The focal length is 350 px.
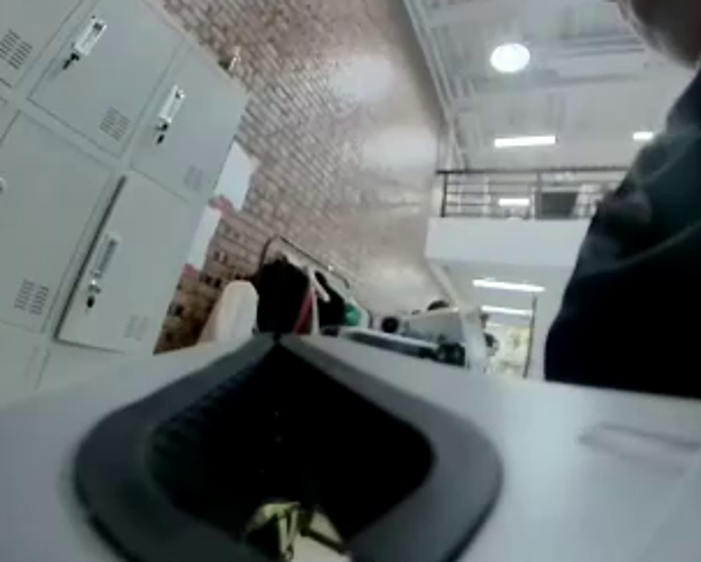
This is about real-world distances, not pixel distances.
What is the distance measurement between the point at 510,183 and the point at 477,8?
2729 mm

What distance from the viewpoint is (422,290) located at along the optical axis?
5534 millimetres

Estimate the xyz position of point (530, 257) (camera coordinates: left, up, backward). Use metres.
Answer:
(-2.456, 0.211, -4.834)

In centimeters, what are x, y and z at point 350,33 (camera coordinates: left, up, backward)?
(-10.4, 203.4, -247.4)

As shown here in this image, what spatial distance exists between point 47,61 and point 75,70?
67 mm

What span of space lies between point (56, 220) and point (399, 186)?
144.68 inches

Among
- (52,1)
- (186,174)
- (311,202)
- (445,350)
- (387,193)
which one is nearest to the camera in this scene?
(445,350)

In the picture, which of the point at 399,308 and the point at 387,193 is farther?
the point at 399,308

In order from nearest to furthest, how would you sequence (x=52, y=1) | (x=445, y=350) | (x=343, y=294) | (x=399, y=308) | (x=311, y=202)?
(x=445, y=350), (x=52, y=1), (x=343, y=294), (x=311, y=202), (x=399, y=308)

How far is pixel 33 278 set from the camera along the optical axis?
1.793ft

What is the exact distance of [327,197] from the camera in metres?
2.448

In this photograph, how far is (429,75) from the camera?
16.545 ft

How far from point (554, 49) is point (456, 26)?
1.659m

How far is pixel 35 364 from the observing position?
589 mm

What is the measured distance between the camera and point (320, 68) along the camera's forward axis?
83.27 inches

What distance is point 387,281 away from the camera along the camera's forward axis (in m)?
3.929

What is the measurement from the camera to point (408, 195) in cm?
432.1

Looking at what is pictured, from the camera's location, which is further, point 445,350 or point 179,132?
point 179,132

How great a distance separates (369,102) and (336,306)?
6.696 feet

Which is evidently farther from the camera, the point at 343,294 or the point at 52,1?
the point at 343,294

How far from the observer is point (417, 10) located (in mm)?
3936

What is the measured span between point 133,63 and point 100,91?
0.122 meters

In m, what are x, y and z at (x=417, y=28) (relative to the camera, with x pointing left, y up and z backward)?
(-1.172, 3.475, -4.241)
